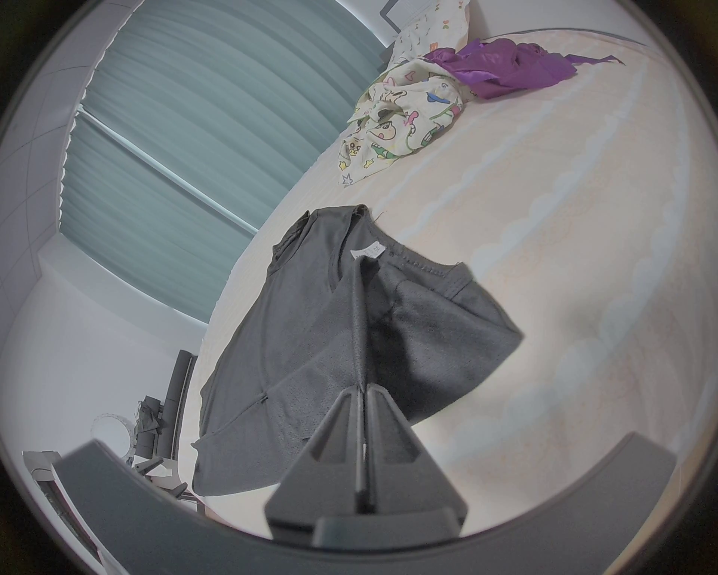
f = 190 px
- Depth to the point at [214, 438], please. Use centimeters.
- 24.8 cm
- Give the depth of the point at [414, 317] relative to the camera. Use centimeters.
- 11.2 cm
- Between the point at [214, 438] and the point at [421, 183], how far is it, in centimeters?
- 51.8 cm
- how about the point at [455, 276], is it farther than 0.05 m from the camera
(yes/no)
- yes
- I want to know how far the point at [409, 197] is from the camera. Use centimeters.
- 19.1 cm
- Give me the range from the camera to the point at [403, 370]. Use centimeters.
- 10.3 cm
